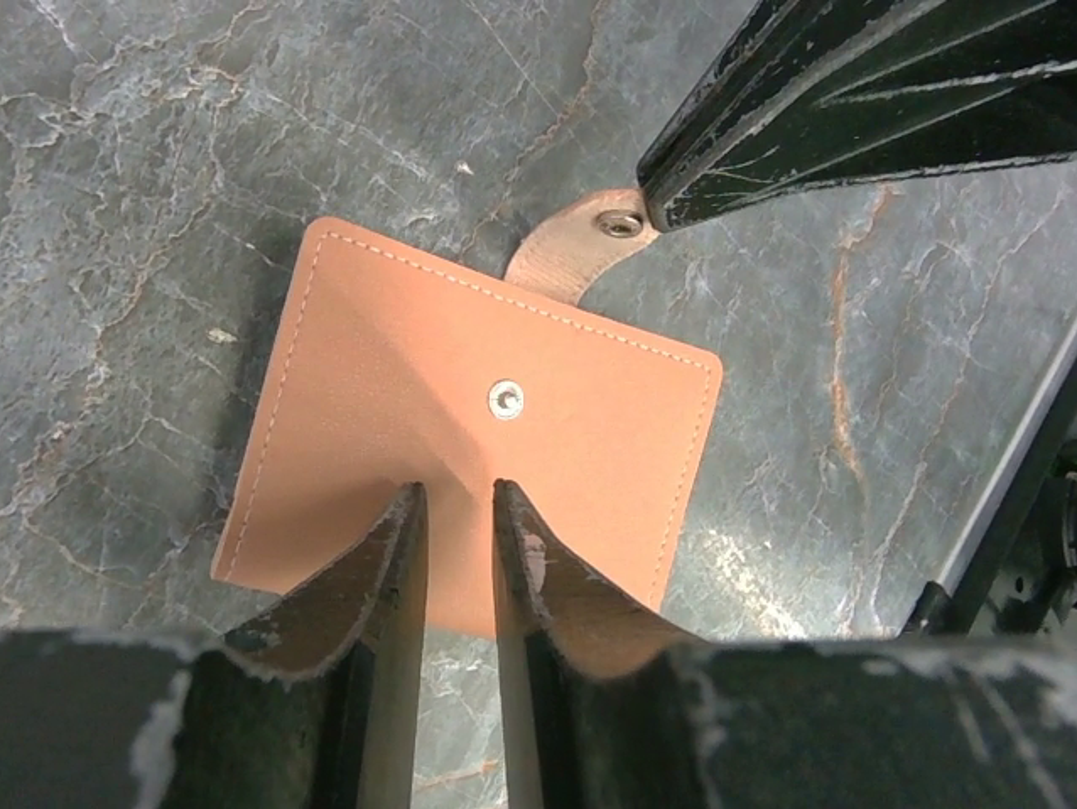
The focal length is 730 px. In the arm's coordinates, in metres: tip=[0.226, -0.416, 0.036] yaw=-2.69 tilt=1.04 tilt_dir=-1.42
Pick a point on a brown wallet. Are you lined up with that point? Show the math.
Brown wallet: pixel (453, 384)
Spot straight below the gripper: (441, 497)
Error right in the image ≈ 0.001 m
Error up in the image ≈ 0.024 m
Image right, in the arm's axes = (cos(yaw), sin(yaw)) = (cos(-2.69), sin(-2.69)) = (-0.900, -0.436)
Image up, in the arm's axes = (-sin(yaw), cos(yaw)) = (0.436, -0.900)
Move = error right × image right + error up × image up = 0.001 × (-0.900, -0.436) + 0.024 × (0.436, -0.900) = (0.010, -0.022) m
Goal = tip + move = (0.226, -0.416) + (0.010, -0.022) = (0.236, -0.438) m
Length of the move = √(0.010² + (-0.022)²) = 0.024 m
Lined up (within 0.02 m)? 0.024 ≥ 0.02, so no
